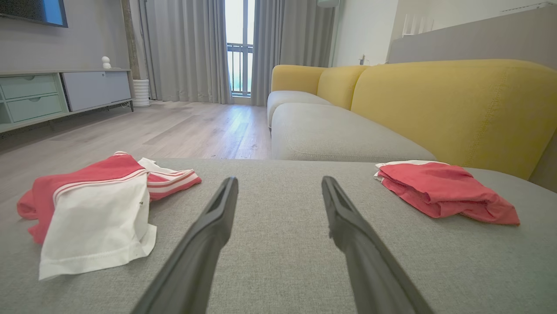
the low TV cabinet @ [43, 96]-the point at [486, 43] closer to camera:
the point at [486, 43]
the point at [320, 302] observed depth:
19.5 cm
the point at [486, 43] ↔ the point at [481, 83] distance:
48.8 cm
spatial distance the point at [336, 286] to the point at [403, 173]:
25.2 cm
the point at [481, 83] z distance from camera:
65.1 cm
depth difference (the point at [403, 173] farther than the point at [336, 286]):
16.2 cm
